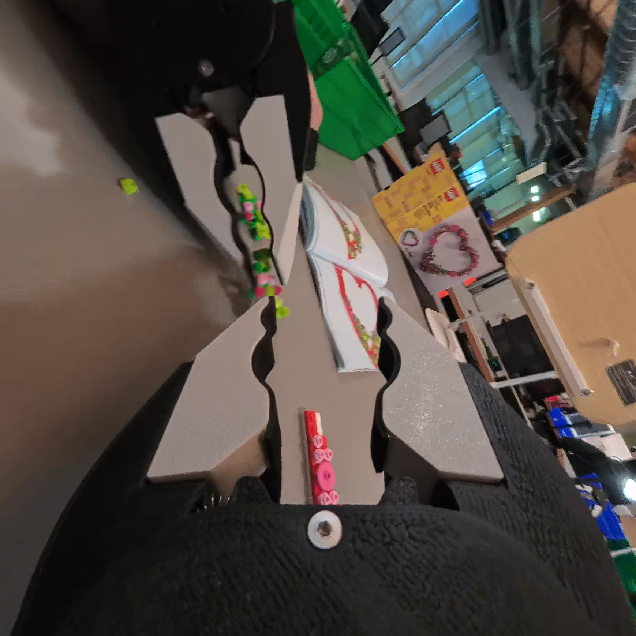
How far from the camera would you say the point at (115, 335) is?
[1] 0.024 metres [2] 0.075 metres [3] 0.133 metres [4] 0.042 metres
3
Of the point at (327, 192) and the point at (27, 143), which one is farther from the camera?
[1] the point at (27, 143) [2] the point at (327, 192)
2
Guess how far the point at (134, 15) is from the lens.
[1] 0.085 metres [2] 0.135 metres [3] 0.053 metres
2
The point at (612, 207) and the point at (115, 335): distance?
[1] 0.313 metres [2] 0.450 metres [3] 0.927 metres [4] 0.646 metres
4
